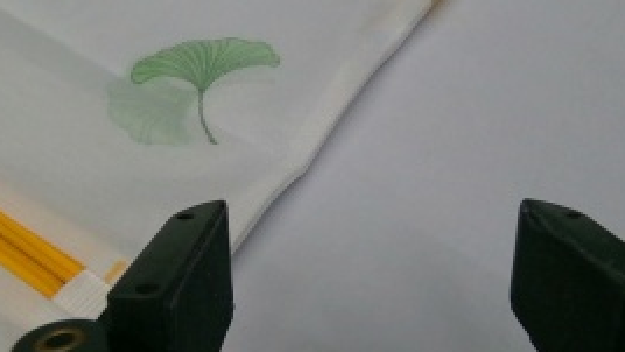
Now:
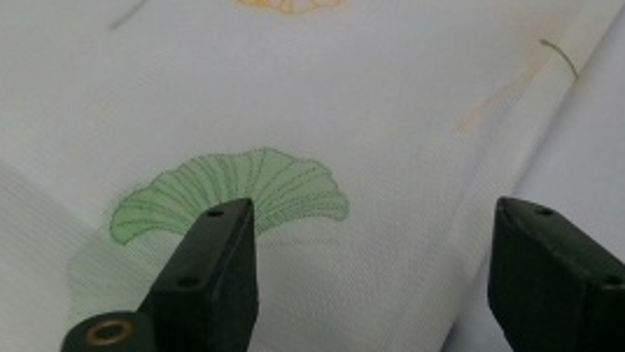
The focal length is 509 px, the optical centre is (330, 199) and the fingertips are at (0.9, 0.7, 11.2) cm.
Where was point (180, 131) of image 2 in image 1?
[178, 31]
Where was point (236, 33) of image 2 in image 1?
out of view
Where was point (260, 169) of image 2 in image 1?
[230, 49]
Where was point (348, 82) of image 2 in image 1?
[291, 5]
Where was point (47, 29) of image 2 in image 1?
out of view
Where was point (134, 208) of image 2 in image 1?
[145, 65]
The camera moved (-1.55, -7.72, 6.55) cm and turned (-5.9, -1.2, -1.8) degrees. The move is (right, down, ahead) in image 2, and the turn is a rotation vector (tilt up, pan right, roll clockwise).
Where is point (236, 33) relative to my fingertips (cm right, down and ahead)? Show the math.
Match in image 1: out of view, so can't triangulate
Depth by eye ~ 16.4 cm
Right of the camera = (x - centre x) * depth / focal length = (236 - 330) * 16.4 / 509 = -3.0 cm
Down from the camera = (y - centre y) * depth / focal length = (33 - 199) * 16.4 / 509 = -5.3 cm
From the fingertips = (right, down, depth) - fingertips = (-3.0, -5.3, 16.4) - (0.9, 0.7, 11.2) = (-3.9, -6.0, 5.2) cm
Would closing now pinch that exact spot? no
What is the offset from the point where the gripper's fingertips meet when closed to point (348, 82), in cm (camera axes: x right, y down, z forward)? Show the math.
Match in image 1: (291, 5)
Lens distortion: small
Without the rotation = (291, 5) rotated by (5.9, 1.2, 1.8) degrees = (307, -58)
Parallax in y = -58 - 82 = -140 px
Pixels from centre = -58 - 199 = -257 px
Depth = (focal length * move down - pixels from centre * move ahead) / parallax = (509 * (-7.72) - (-257) * 6.55) / (-140) = (-3929.48 - (-1683.35)) / (-140) = -2246.13 / (-140) = 16.0 cm
Right of the camera = (x - centre x) * depth / focal length = (348 - 330) * 16.0 / 509 = 0.6 cm
Down from the camera = (y - centre y) * depth / focal length = (82 - 199) * 16.0 / 509 = -3.7 cm
From the fingertips = (right, down, depth) - fingertips = (0.6, -3.7, 16.0) - (0.9, 0.7, 11.2) = (-0.3, -4.4, 4.8) cm
Would closing now pinch that exact spot? no
